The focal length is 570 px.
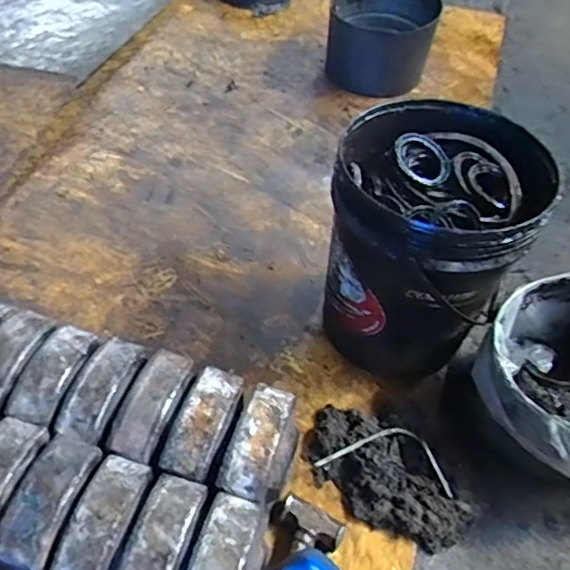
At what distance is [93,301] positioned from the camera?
1142 millimetres

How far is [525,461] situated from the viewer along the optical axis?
972mm

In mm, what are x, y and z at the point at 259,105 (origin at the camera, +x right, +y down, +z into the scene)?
(-79, -540, 1751)

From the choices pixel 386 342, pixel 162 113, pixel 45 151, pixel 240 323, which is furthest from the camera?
pixel 162 113

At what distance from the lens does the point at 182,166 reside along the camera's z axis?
1.468 m

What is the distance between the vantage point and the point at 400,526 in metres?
0.876

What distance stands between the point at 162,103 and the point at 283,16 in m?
0.916

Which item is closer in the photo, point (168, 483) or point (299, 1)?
point (168, 483)

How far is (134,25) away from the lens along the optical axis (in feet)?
6.341

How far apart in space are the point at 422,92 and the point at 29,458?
83.73 inches

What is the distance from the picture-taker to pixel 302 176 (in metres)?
1.532

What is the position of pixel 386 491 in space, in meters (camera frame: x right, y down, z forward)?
(0.158, 0.324, 0.893)

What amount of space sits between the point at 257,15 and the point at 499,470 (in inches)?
72.98

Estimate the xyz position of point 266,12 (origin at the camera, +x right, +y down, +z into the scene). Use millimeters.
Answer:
(-72, -1033, 2217)

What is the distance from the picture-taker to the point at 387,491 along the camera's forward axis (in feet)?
2.934

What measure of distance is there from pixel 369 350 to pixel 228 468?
0.410m

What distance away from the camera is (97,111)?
5.128 ft

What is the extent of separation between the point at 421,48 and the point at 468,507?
188.1 centimetres

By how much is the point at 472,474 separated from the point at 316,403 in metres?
0.283

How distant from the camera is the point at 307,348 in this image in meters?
1.123

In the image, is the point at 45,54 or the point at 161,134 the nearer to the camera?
the point at 161,134

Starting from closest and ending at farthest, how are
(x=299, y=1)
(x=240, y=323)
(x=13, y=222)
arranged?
1. (x=240, y=323)
2. (x=13, y=222)
3. (x=299, y=1)

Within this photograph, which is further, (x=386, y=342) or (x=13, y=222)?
(x=13, y=222)
